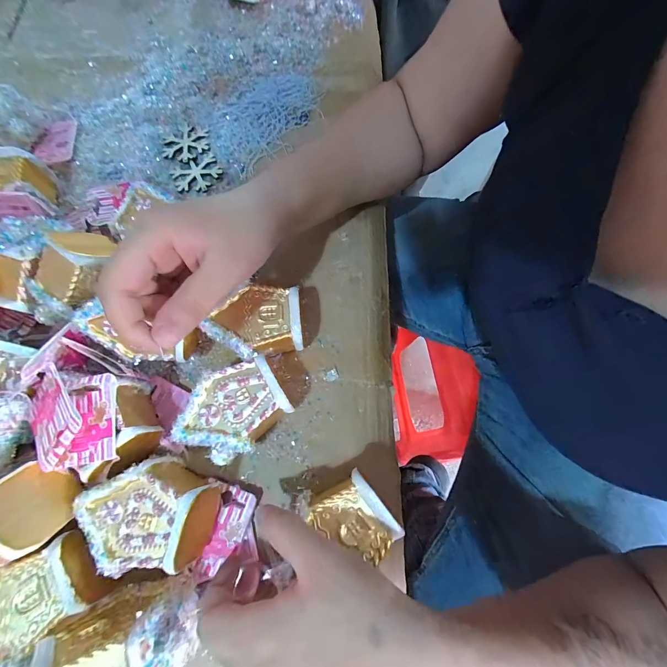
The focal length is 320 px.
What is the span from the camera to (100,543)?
0.205 meters

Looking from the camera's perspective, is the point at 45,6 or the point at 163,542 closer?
the point at 163,542

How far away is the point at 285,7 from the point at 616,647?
2.308ft

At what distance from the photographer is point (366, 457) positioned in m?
0.269

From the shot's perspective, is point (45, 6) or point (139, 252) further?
point (45, 6)

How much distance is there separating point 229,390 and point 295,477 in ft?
0.298

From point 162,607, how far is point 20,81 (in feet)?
1.941

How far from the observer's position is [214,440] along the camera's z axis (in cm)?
22.5

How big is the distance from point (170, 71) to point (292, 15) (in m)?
0.182

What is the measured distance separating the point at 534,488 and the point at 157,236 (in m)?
0.394

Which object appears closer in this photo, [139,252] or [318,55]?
[139,252]

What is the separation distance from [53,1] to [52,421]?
0.574 meters

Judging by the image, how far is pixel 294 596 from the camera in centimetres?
16.8

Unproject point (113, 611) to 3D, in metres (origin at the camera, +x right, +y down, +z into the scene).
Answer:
(-0.145, 0.183, 0.209)

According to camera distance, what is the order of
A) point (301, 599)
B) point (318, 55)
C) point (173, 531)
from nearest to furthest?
point (301, 599)
point (173, 531)
point (318, 55)

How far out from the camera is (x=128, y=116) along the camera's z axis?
14.80 inches

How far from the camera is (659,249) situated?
0.539 ft

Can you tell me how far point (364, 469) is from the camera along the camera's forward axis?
0.263 metres

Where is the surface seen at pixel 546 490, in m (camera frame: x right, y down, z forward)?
(0.211, 0.155, 0.313)

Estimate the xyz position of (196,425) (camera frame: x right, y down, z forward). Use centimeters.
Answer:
(-10.0, 6.7, 23.0)

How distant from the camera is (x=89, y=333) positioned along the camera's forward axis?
0.245 meters

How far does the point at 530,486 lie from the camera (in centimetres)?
32.4

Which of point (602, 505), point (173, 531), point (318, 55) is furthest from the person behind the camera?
point (318, 55)
